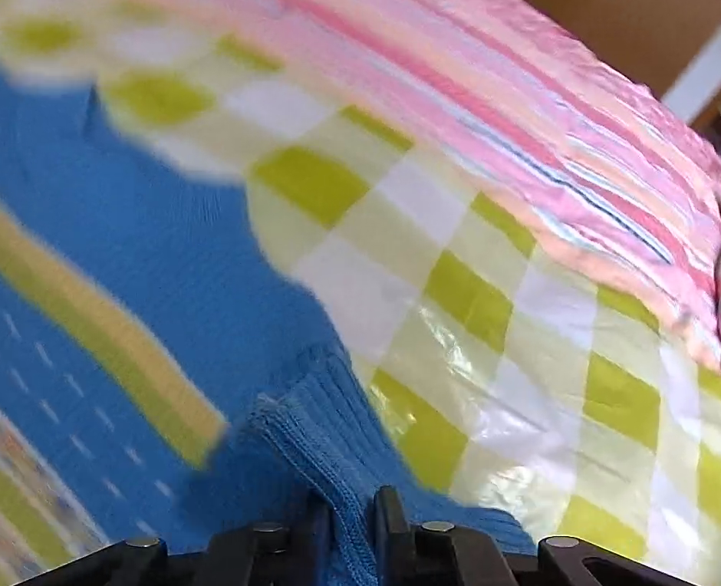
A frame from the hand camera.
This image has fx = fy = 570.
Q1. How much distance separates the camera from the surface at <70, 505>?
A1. 16.3 cm

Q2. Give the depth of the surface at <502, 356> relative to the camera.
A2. 30.2 cm

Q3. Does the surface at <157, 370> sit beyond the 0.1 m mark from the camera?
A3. Yes

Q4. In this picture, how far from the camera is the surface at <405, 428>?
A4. 24.5 cm

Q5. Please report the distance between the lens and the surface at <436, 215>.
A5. 35.9 cm

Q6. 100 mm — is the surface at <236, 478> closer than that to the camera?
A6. No

